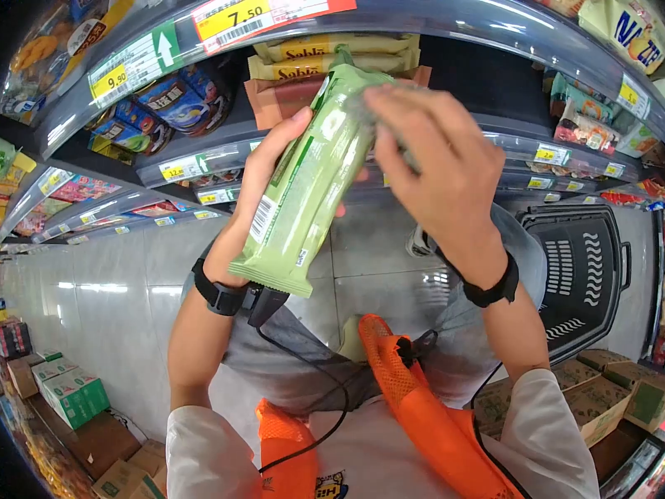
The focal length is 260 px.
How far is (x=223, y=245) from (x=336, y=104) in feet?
0.495

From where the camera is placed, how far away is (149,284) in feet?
2.718

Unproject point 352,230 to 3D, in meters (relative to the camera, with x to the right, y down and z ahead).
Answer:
(0.060, -0.056, 0.778)

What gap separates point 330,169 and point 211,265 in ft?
0.475

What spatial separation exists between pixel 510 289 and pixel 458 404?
0.975ft

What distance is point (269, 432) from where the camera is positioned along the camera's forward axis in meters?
0.295

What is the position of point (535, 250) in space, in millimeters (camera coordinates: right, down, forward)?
(276, 1, 269)

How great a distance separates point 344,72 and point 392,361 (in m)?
0.404

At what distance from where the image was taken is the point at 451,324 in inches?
14.00

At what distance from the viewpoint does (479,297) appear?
22.3 centimetres

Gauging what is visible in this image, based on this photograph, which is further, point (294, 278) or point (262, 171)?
point (294, 278)

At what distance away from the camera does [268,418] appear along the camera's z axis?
34.2 cm

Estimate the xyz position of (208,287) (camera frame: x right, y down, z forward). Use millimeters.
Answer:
(-125, 38, 233)

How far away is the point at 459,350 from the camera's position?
347 millimetres

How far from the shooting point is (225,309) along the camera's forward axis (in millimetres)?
243

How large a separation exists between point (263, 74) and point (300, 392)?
451 mm

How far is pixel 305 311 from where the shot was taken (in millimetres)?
797

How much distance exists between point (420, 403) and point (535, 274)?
233mm

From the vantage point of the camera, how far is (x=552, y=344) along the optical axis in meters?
0.458
